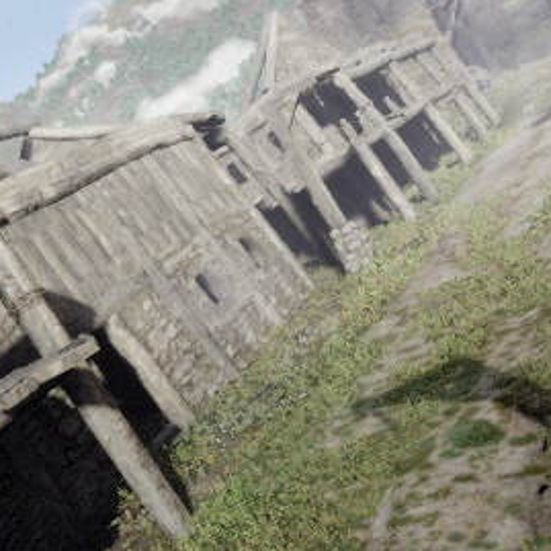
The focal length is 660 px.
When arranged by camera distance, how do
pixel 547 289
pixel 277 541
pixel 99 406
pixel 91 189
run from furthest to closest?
pixel 91 189 → pixel 547 289 → pixel 99 406 → pixel 277 541

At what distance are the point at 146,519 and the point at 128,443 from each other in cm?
161

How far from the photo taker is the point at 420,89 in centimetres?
2687

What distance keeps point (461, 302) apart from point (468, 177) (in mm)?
12010

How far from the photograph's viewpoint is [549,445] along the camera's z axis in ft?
19.7

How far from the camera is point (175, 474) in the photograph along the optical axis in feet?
32.0

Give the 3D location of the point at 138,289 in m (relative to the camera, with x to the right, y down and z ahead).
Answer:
(-2.75, 0.26, 12.82)

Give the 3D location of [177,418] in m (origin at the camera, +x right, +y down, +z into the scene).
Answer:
(-1.88, 2.58, 12.29)

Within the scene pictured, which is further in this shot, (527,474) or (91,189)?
(91,189)

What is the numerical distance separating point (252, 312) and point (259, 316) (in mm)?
171

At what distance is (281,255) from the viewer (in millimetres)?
17691

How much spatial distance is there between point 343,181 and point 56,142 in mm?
9925

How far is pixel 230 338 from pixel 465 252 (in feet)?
16.3

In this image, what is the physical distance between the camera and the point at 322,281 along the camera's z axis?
732 inches

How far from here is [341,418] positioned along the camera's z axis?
8826 millimetres

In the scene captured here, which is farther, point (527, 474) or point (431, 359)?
point (431, 359)

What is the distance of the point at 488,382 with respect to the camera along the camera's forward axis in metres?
7.75

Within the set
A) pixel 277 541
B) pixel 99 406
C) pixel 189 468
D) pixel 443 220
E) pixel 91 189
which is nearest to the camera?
pixel 277 541

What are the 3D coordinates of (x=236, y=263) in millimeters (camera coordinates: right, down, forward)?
(-1009, -342, 15775)

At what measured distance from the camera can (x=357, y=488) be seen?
279 inches

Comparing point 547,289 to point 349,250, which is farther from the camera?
point 349,250

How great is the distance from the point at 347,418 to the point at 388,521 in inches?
96.2

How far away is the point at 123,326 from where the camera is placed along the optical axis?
39.6 feet
